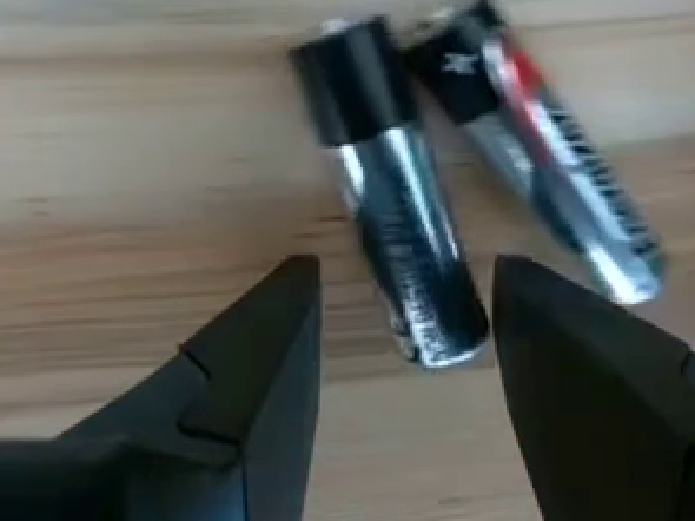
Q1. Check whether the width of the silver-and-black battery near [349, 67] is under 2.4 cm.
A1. yes

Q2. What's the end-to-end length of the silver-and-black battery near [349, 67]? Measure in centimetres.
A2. around 4.9 cm

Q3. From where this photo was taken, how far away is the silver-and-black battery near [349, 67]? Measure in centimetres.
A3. around 9.8 cm

